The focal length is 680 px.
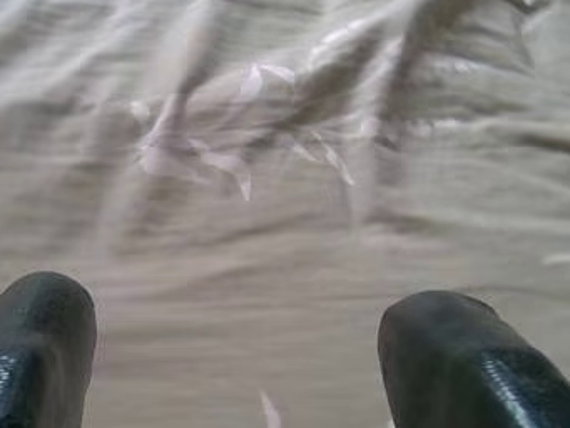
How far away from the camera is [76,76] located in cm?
40.0

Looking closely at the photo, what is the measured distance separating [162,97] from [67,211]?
3.73 inches

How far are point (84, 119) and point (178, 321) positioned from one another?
0.464 ft

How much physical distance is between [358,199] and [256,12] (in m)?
0.164

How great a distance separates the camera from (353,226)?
1.153ft

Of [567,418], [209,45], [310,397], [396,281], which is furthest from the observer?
[209,45]

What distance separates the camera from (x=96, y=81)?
1.306ft

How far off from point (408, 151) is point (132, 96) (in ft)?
0.527

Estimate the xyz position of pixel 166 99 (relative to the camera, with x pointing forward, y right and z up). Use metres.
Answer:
(0.392, -0.070, 0.066)

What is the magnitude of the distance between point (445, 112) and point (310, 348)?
17.6 centimetres

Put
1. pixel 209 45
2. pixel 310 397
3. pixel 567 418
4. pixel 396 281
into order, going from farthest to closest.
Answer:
pixel 209 45 → pixel 396 281 → pixel 310 397 → pixel 567 418

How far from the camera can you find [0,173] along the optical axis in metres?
0.349

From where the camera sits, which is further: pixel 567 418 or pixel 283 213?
pixel 283 213

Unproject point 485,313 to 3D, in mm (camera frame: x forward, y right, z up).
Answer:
(91, 26, -13)

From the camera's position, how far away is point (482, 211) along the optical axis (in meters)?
0.365

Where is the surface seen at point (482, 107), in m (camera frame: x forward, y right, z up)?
(0.414, 0.113, 0.060)

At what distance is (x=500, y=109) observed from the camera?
416 millimetres

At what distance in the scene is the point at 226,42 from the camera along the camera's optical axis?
429 millimetres

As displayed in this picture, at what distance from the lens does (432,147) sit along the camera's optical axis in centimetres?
39.1

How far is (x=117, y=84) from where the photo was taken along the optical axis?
39.8cm

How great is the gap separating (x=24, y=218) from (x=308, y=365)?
6.42 inches

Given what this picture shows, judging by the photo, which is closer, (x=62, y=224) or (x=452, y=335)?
(x=452, y=335)

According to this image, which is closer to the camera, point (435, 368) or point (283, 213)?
point (435, 368)
